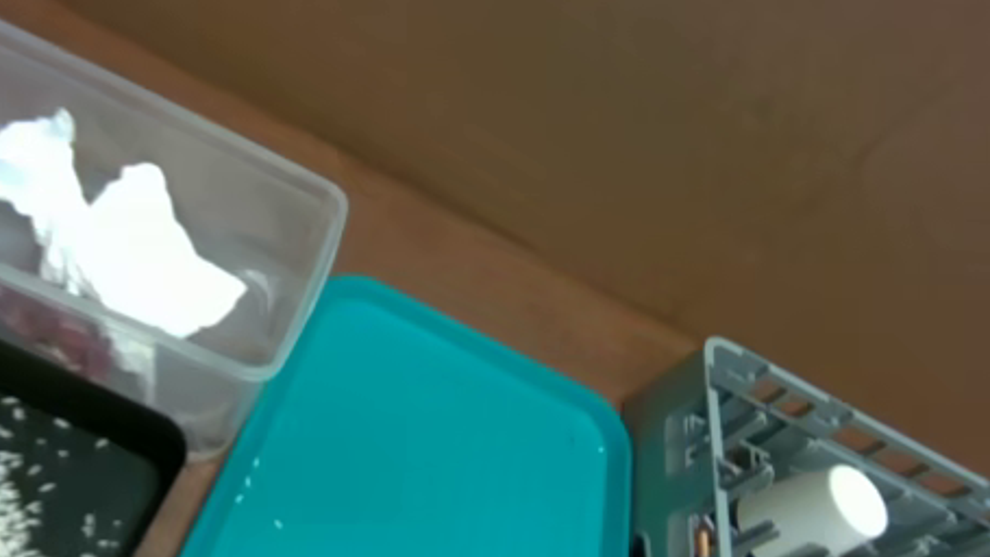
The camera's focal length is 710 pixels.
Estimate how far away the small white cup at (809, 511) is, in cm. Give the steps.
Actual size ≈ 6.0 cm
Endpoints: (794, 477), (829, 552)
Apparent size = √((829 − 794)² + (552 − 477)²) = 83 px
Distance = focal length × actual size ÷ apparent size = 710 × 6.0 ÷ 83 = 51.3 cm
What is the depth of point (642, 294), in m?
0.751
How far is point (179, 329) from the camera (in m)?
0.492
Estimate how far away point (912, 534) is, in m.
0.656
